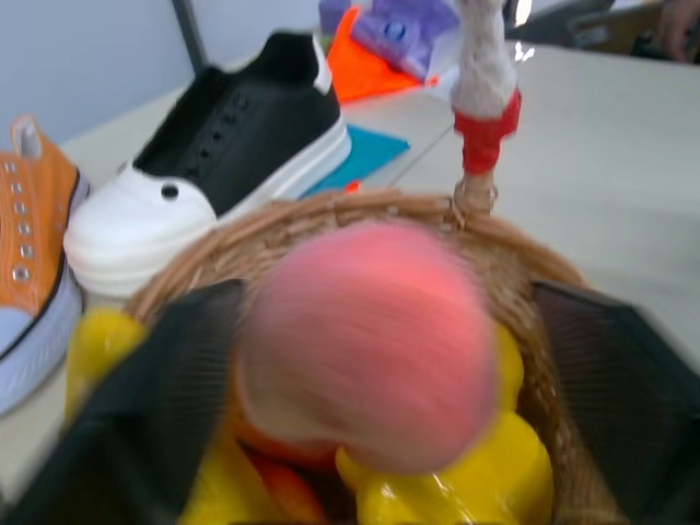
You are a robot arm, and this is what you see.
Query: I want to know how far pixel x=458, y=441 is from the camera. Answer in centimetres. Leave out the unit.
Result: 8.5
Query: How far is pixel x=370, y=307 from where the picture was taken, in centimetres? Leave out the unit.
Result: 8.5
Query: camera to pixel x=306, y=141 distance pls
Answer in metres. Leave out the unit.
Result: 0.368
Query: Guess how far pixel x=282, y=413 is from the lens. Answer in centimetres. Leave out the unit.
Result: 9.7
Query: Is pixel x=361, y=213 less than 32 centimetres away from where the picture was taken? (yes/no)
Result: yes
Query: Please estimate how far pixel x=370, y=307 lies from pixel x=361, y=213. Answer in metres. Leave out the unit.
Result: 0.153
